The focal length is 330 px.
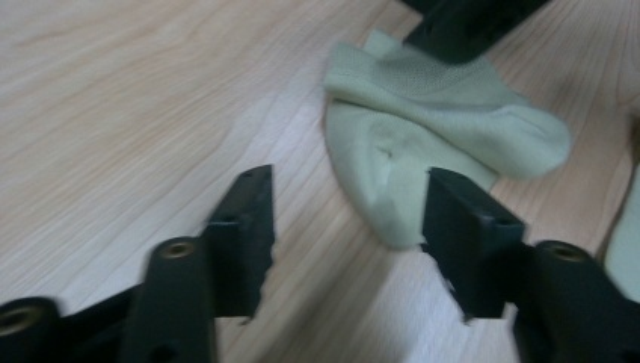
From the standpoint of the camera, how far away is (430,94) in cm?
14.1

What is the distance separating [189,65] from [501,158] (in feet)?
0.46

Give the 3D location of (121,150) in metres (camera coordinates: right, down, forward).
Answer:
(-0.077, -0.012, 0.127)

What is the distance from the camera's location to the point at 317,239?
12.1 cm

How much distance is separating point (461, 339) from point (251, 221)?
3.42 inches

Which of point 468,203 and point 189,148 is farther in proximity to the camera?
point 189,148

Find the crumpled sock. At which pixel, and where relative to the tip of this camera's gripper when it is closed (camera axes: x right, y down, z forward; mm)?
(421, 142), offset (31, -23, 18)

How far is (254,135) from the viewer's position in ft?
0.45

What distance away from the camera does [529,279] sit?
65 millimetres

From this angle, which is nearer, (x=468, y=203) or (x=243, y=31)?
(x=468, y=203)

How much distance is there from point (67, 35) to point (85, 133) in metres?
0.05

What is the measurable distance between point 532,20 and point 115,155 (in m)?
0.22

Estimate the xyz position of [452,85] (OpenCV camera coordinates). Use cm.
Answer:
(5.8, -4.2, 14.3)

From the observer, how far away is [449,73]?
143 millimetres

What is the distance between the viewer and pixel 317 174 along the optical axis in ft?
0.43

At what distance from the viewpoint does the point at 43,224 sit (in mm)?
113

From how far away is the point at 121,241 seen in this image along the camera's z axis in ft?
0.37

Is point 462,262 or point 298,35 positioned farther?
point 298,35
